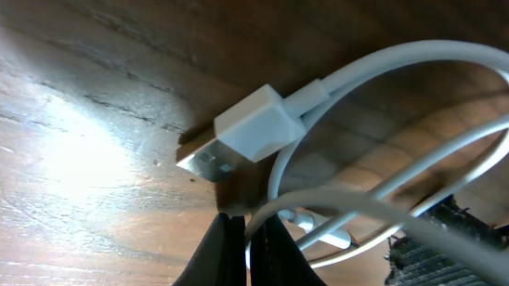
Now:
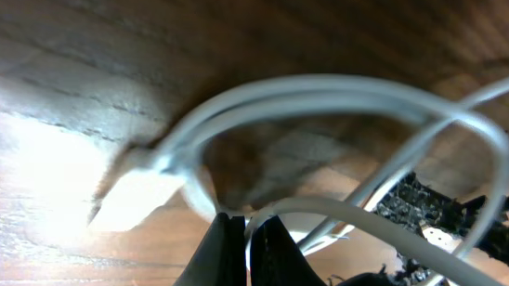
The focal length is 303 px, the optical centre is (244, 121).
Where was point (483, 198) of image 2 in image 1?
out of view
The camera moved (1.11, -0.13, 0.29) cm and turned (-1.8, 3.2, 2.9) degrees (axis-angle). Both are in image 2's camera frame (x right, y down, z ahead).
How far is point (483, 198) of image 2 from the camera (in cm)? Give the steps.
In image 1: out of view, so can't triangulate
Depth by eye ≈ 14.5 cm
